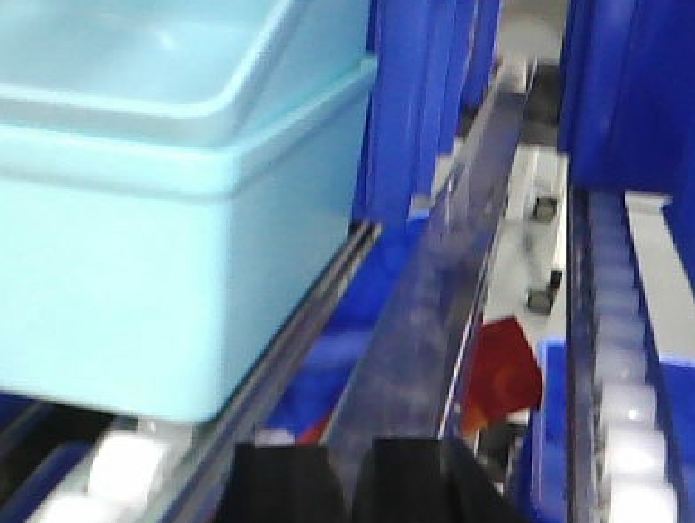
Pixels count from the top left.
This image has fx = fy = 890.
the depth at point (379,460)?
10.8 cm.
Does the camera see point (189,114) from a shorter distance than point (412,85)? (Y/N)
Y.
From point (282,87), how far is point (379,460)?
23.0 cm.
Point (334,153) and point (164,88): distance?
10.2 cm.
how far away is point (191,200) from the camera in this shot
27.1 cm.
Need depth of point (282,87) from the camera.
31.9 cm.
